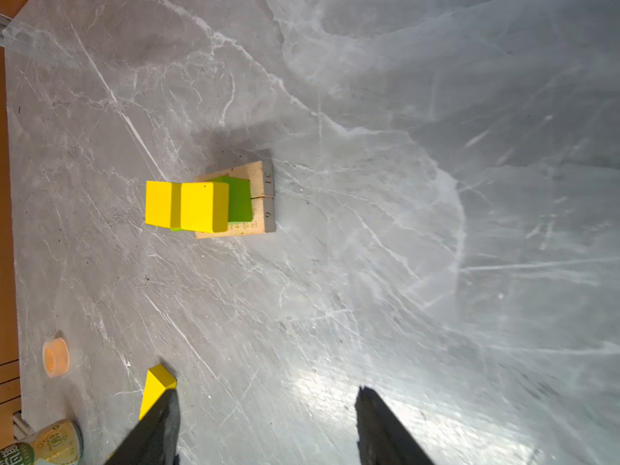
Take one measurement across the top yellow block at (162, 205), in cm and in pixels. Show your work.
Real size ≈ 3.0 cm
Opposite edges: (162, 226), (164, 181)
Size in pixels = √((164 − 162)² + (226 − 181)²) = 45 px
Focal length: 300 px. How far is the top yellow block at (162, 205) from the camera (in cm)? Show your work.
Depth = focal length × real size ÷ size in pixels = 300 × 3.0 ÷ 45 = 20.0 cm
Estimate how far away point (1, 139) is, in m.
0.58
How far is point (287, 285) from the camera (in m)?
0.23
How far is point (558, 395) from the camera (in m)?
0.14
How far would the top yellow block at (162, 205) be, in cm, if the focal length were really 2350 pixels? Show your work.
Depth = focal length × real size ÷ size in pixels = 2350 × 3.0 ÷ 45 = 156.7 cm
